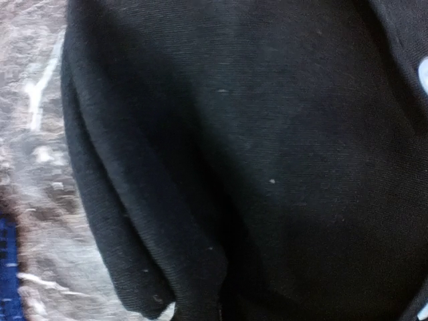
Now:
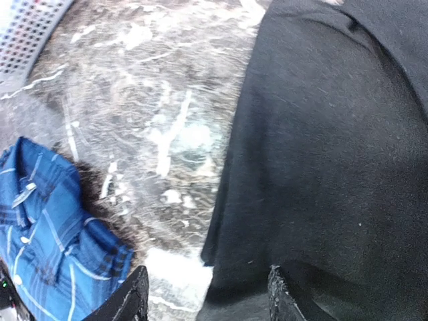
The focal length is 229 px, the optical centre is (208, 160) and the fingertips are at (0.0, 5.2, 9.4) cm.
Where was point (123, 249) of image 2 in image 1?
[3, 225]
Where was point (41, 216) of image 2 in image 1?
out of view
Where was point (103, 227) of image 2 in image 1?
out of view
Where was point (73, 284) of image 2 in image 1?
out of view
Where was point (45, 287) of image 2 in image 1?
out of view
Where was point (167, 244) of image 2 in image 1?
[47, 214]
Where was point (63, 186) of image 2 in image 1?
out of view
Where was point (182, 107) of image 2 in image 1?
[53, 51]
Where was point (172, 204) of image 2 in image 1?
[44, 164]
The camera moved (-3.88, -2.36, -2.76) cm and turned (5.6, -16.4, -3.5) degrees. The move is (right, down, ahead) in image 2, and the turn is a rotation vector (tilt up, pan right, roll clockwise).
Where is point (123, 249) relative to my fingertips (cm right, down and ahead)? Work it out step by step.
Match in image 1: (3, 225)
Lens distortion: too large to triangulate
Depth ≈ 16.8 cm
Right of the camera ≈ -6.9 cm
Down from the camera ≈ 7.2 cm
Offset = (right, down, depth) − fingertips = (-6.9, 7.2, 16.8) − (0.0, 5.2, 9.4) = (-6.9, 2.0, 7.4) cm
If I closed now, would that point be between the fingertips? no
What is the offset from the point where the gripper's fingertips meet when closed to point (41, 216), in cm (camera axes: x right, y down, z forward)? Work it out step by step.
Match in image 1: out of view, so can't triangulate
Depth ≈ 18.4 cm
Right of the camera ≈ -16.7 cm
Down from the camera ≈ 5.6 cm
Offset = (right, down, depth) − fingertips = (-16.7, 5.6, 18.4) − (0.0, 5.2, 9.4) = (-16.7, 0.4, 9.0) cm
If I closed now, would that point be between the fingertips? no
